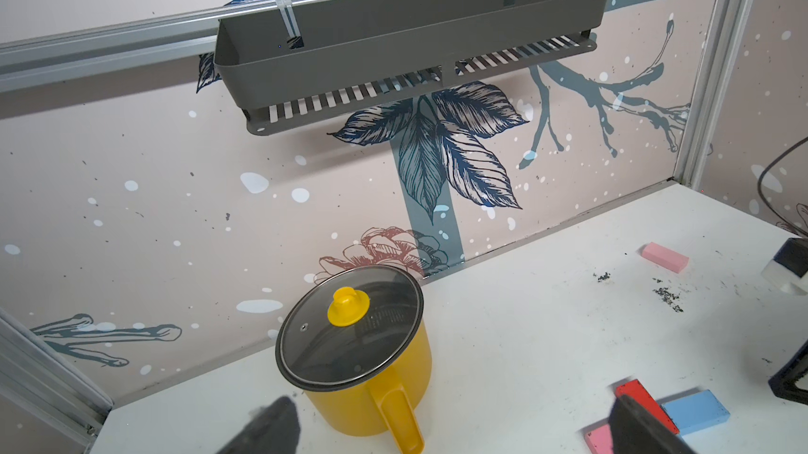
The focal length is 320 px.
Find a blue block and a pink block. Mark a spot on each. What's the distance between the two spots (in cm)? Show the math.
Blue block: pixel (697, 411), depth ≈ 34.5 cm
Pink block: pixel (669, 259), depth ≈ 52.6 cm
Difference in the image plane ≈ 16.6 cm
Depth difference = 52.6 - 34.5 = 18.1 cm
Total distance = √(difference in the image plane² + depth difference²) = √(16.6² + 18.1²) = 24.6 cm
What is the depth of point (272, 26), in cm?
34.3
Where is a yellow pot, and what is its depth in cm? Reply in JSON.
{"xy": [354, 354], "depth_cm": 33.4}
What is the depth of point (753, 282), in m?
0.484
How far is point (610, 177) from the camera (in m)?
0.703
